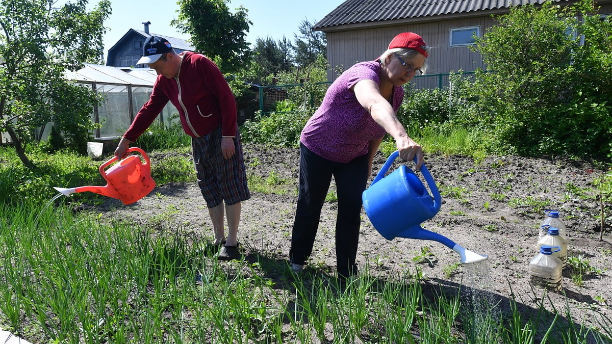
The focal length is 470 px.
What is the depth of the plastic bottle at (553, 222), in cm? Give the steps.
Opposite edges: (546, 210), (565, 238)
True span ≈ 19.1 cm
Span in pixels = sqrt((565 - 546)^2 + (238 - 210)^2) = 34 px
Depth = focal length * true span / span in pixels = 470 * 19.1 / 34 = 264.0 cm
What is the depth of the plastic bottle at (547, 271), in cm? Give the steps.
Opposite edges: (547, 245), (547, 289)
True span ≈ 22.6 cm
Span in pixels = 289 - 245 = 44 px
Depth = focal length * true span / span in pixels = 470 * 22.6 / 44 = 241.4 cm
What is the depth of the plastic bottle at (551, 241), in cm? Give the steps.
Opposite edges: (538, 241), (565, 264)
True span ≈ 19.0 cm
Span in pixels = sqrt((565 - 538)^2 + (264 - 241)^2) = 35 px
Depth = focal length * true span / span in pixels = 470 * 19.0 / 35 = 255.1 cm
